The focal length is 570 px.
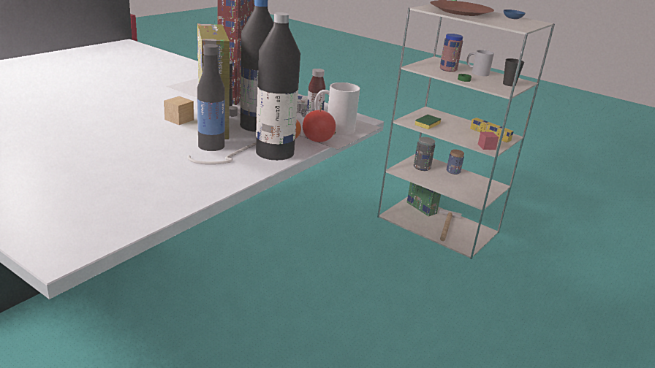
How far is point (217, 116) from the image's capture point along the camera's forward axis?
123.9 cm

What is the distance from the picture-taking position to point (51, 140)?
125.0cm

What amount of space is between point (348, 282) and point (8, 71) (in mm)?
1434

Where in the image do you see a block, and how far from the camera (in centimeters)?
[178, 110], 137.2 centimeters

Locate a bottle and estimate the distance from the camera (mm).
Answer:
(278, 92), 1186 mm

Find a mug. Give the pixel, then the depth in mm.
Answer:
[342, 106], 1386 mm

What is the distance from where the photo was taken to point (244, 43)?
1305 mm

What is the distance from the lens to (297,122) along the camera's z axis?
1.344 metres

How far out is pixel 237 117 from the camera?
1.466 meters

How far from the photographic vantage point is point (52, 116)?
4.496ft

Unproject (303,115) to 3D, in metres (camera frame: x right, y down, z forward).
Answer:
(-0.063, -0.183, 1.496)

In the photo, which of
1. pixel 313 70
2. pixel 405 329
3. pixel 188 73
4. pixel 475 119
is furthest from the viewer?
pixel 475 119

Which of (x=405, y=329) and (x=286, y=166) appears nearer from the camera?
(x=286, y=166)

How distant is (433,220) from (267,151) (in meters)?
1.747

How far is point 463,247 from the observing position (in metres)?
2.639

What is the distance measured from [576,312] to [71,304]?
6.455 ft

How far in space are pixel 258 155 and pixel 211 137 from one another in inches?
4.34

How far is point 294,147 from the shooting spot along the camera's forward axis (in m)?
1.283

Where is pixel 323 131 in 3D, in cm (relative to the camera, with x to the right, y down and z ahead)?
(-0.9, -12.3, 132.6)

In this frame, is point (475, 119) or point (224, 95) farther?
point (475, 119)
